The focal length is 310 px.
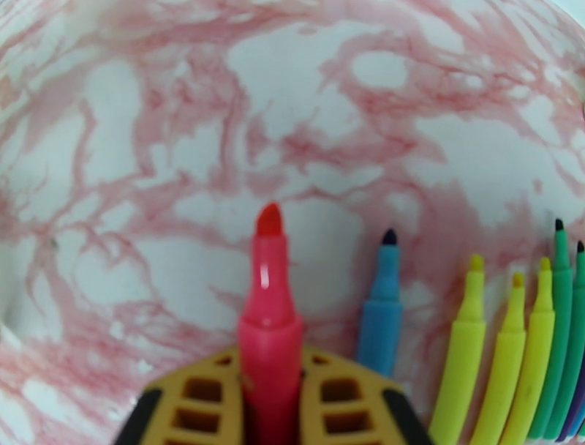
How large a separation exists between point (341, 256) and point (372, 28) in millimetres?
119

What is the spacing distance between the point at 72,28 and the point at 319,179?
21.8cm

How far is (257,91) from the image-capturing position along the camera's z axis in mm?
128

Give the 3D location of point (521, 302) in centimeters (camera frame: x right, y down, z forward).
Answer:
(10.5, 3.9, 9.2)

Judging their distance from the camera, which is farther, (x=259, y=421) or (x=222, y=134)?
(x=222, y=134)

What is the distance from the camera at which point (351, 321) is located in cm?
10.6

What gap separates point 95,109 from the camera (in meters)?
0.13

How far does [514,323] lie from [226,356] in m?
0.12

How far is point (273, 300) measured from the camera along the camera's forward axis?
2.47 inches

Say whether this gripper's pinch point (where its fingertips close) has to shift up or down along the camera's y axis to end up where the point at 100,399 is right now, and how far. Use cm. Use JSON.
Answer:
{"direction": "down", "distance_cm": 3.9}

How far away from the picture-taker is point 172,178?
0.12 metres

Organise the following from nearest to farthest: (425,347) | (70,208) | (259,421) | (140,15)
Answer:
(259,421), (425,347), (70,208), (140,15)

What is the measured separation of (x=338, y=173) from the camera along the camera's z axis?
11.8 cm

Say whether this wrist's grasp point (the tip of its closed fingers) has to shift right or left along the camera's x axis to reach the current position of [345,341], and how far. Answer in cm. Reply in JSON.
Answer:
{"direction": "right", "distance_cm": 2.3}

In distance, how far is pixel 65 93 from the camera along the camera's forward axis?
140mm

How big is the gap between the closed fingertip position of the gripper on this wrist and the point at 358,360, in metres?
0.03

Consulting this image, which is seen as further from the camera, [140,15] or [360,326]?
[140,15]

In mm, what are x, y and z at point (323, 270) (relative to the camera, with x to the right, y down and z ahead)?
(17, 22, 111)

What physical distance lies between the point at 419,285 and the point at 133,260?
0.12 m

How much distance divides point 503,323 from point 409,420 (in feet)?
0.28

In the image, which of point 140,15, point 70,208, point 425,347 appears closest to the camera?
point 425,347

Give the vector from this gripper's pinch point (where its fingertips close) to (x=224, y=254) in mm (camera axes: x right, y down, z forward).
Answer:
(-22, -33, 24)

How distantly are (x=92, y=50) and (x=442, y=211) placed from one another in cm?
21.5

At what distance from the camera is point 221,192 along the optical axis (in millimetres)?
119

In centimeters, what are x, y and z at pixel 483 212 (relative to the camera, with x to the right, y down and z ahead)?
(9.1, 0.1, 11.0)

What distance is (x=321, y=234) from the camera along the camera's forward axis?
0.372 ft
